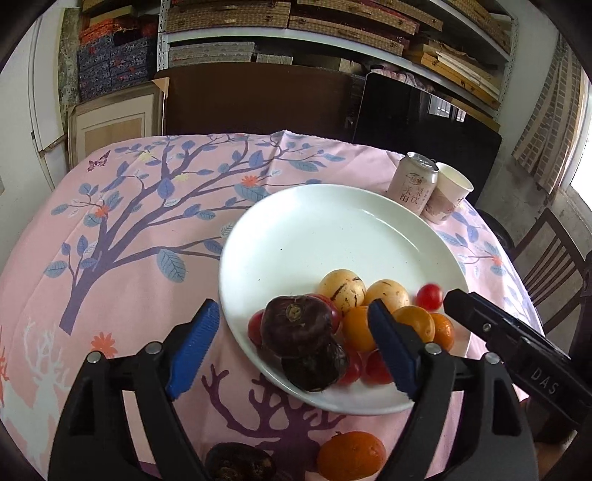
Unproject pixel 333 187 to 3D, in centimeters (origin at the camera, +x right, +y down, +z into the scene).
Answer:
(5.1, -7.1, 28.0)

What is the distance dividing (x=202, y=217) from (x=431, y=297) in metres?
0.264

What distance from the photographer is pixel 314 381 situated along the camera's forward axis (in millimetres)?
117

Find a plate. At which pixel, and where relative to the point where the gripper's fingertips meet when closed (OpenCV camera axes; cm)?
(296, 229), offset (0.4, -5.0, 12.1)

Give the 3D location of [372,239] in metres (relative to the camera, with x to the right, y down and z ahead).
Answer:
(0.097, -0.005, 0.264)

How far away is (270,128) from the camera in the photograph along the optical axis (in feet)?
3.032

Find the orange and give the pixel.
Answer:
[350,456]

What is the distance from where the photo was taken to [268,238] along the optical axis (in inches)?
9.06

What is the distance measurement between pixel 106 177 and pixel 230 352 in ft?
1.216

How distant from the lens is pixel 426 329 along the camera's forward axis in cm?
12.1

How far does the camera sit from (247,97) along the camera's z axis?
2.695 ft

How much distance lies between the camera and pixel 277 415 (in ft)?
0.428

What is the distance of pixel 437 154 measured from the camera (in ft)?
3.059

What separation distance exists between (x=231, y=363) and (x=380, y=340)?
11.7 centimetres

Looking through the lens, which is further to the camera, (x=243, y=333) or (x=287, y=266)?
(x=287, y=266)

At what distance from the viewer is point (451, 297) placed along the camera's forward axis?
12.1 cm

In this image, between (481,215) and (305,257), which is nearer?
(305,257)

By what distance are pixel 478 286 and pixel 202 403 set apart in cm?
34.9

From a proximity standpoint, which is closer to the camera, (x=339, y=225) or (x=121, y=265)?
(x=121, y=265)
